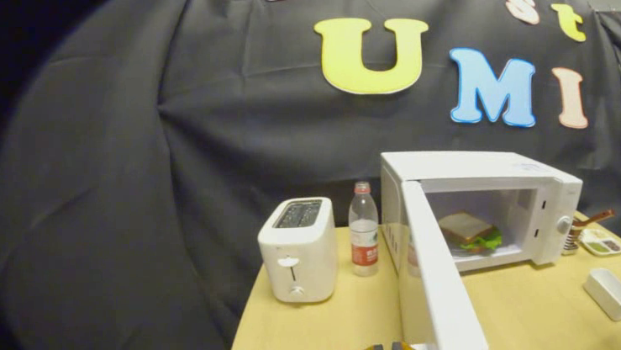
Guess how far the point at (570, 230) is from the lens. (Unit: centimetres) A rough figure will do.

46

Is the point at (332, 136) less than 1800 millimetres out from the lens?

Yes

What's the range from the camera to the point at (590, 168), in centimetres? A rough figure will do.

66

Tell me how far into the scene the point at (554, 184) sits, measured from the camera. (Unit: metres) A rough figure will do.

0.41

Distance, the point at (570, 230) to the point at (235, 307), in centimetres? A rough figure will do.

121

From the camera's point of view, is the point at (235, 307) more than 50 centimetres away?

Yes

